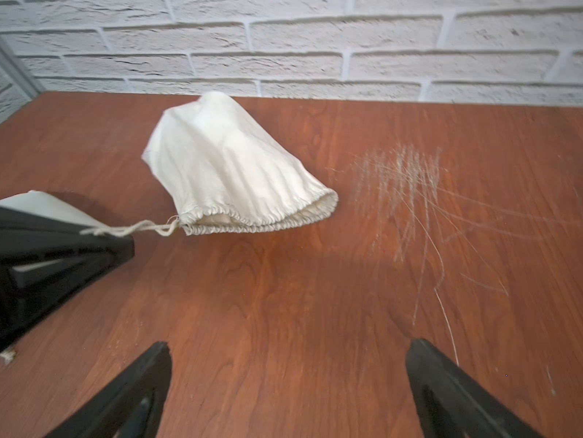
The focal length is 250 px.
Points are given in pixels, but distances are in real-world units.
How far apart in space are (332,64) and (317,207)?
0.28 m

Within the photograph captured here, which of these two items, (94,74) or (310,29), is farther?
(94,74)

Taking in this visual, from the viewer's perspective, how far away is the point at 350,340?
0.777ft

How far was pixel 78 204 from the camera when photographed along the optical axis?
1.248ft

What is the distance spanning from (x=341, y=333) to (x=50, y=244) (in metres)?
0.23

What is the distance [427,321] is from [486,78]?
394mm

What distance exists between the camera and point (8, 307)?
0.440ft

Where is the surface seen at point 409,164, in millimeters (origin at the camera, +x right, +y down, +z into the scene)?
(169, -73, 351)

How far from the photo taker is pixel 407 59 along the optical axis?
1.315 ft

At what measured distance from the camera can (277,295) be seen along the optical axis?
0.27 m

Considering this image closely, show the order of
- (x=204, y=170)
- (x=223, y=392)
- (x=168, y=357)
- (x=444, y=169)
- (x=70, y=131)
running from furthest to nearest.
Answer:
1. (x=70, y=131)
2. (x=444, y=169)
3. (x=204, y=170)
4. (x=223, y=392)
5. (x=168, y=357)

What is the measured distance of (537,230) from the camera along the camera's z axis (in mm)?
277

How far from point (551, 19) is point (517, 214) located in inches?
10.52

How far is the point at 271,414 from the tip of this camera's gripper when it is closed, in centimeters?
16.0

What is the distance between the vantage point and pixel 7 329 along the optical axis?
136 millimetres

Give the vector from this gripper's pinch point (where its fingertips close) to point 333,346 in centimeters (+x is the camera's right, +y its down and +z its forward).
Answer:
(4.0, 6.4, 14.0)

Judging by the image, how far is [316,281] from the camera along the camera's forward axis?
27.2 centimetres

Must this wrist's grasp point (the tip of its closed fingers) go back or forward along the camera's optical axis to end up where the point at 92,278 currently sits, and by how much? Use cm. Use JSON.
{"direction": "forward", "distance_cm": 7.3}

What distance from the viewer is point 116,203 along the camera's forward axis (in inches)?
14.65

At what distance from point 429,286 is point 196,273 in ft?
0.85

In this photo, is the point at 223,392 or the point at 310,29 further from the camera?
the point at 310,29

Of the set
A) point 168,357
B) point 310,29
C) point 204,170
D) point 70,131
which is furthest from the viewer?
point 70,131

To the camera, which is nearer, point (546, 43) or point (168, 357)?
point (168, 357)

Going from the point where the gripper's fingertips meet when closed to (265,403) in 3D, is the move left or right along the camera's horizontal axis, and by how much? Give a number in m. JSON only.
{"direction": "left", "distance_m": 0.024}

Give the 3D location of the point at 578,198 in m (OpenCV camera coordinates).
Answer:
(0.343, -0.023, 0.293)

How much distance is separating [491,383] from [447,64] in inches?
16.42

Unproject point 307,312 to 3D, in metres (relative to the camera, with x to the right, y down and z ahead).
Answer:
(0.016, 0.090, 0.255)
